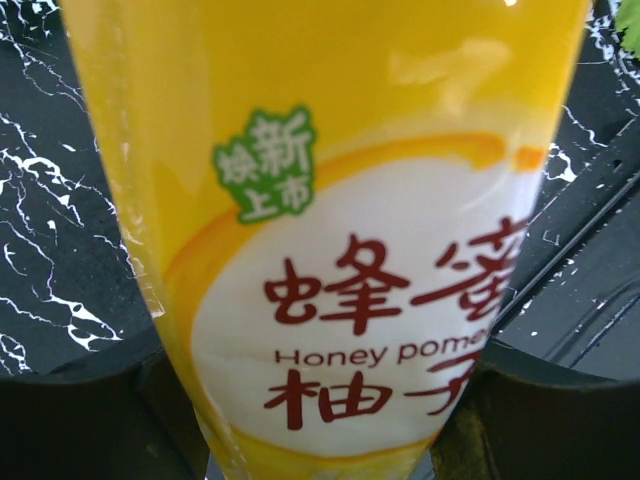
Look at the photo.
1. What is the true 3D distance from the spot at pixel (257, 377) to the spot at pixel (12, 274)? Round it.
~32 centimetres
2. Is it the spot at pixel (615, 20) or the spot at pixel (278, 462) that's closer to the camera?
The spot at pixel (278, 462)
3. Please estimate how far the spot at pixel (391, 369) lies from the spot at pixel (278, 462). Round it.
~3 centimetres
